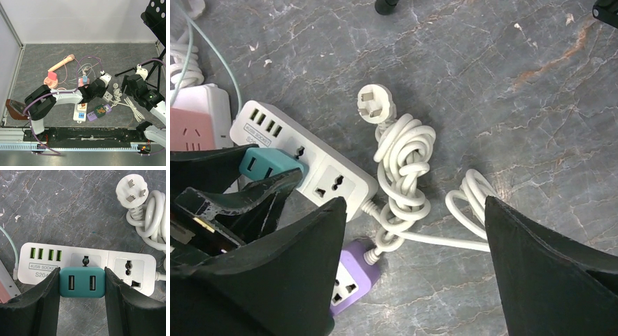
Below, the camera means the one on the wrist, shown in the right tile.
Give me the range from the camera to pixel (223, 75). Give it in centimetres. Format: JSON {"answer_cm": 36.1}
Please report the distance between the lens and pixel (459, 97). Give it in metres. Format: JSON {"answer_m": 0.299}
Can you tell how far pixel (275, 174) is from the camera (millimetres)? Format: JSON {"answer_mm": 252}
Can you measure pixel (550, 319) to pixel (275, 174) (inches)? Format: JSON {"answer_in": 8.9}
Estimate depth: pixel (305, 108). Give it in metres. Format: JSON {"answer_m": 0.338}
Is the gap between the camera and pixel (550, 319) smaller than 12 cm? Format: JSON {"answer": true}
